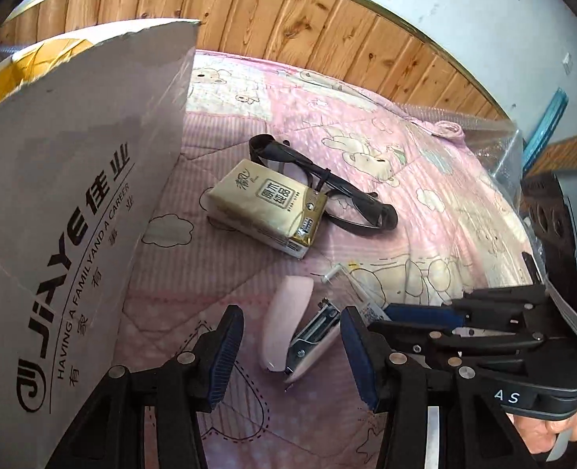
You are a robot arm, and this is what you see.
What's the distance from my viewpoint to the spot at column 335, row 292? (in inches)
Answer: 6.4
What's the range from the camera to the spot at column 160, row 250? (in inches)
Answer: 5.5
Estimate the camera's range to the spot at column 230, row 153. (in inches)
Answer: 8.5
